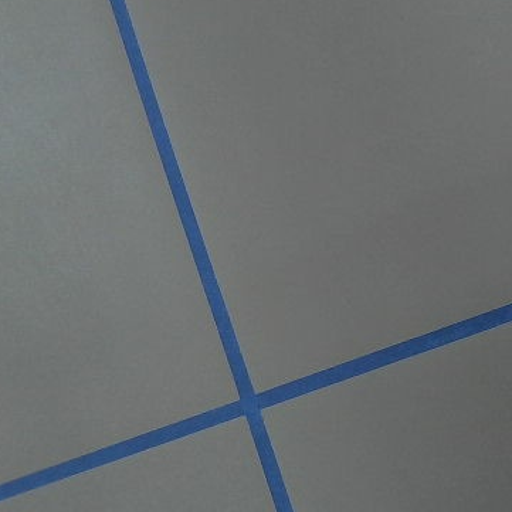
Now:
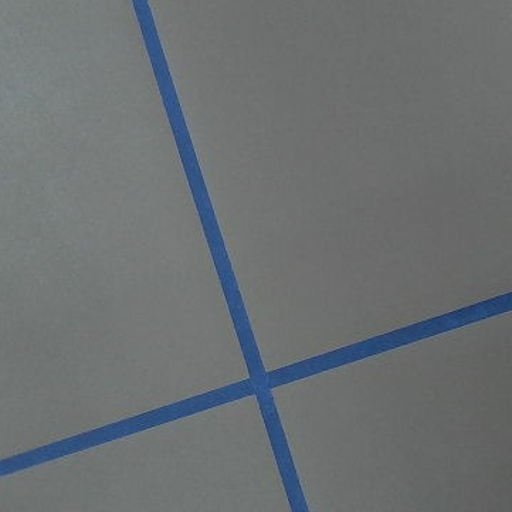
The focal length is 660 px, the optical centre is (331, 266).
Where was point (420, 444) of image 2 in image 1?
[404, 460]
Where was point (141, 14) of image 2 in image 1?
[131, 55]
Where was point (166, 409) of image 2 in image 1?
[160, 431]
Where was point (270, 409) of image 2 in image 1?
[259, 429]
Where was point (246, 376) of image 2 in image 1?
[236, 398]
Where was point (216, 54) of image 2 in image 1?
[203, 91]
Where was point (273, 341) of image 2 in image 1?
[261, 363]
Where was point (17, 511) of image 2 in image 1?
out of view
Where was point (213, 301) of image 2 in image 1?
[203, 326]
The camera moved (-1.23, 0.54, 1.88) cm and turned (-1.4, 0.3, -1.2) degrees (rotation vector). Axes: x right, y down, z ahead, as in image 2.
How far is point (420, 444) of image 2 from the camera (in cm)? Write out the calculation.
In image 1: (404, 460)
Lens distortion: small
Without the rotation = (404, 460) rotated by (1.4, -0.3, 1.2) degrees = (396, 444)
Shift in x = 396 − 420 = -24 px
Pixels from centre = 396 − 331 = 65 px
Depth = (focal length × move right − pixels from centre × move ahead) ÷ shift = (660 × (-1.23) − 65 × 1.88) ÷ (-24) = (-811.8 − 122.2) ÷ (-24) = -934 ÷ (-24) = 38.9 cm
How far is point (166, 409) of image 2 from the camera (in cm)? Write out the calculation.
In image 1: (160, 431)
Lens distortion: small
Without the rotation = (160, 431) rotated by (1.4, -0.3, 1.2) degrees = (154, 411)
Shift in x = 154 − 166 = -12 px
Pixels from centre = 154 − 331 = -177 px
Depth = (focal length × move right − pixels from centre × move ahead) ÷ shift = (660 × (-1.23) − (-177) × 1.88) ÷ (-12) = (-811.8 − (-332.76)) ÷ (-12) = -479.04 ÷ (-12) = 39.9 cm
